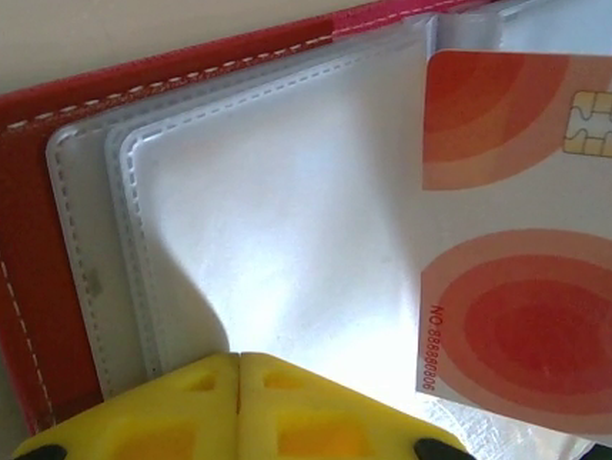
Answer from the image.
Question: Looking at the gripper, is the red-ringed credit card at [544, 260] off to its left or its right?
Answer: right

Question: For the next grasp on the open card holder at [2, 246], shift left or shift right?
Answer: left

